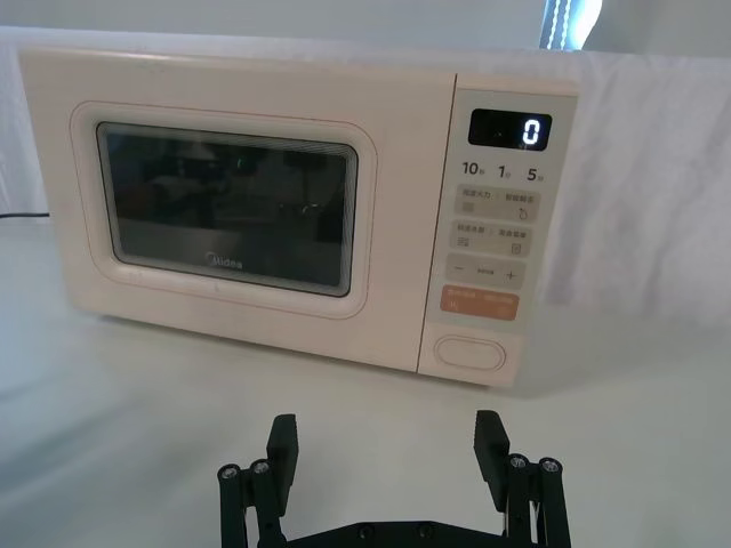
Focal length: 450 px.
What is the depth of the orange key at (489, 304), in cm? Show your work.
Real span ≈ 5.8 cm
Endpoints: (441, 297), (516, 308)
Apparent span = √((516 - 441)² + (308 - 297)²) = 76 px
Depth = focal length × real span / apparent span = 450 × 5.8 / 76 = 34.3 cm
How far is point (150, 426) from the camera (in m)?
0.322
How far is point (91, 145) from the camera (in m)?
0.369
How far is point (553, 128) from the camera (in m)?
0.296
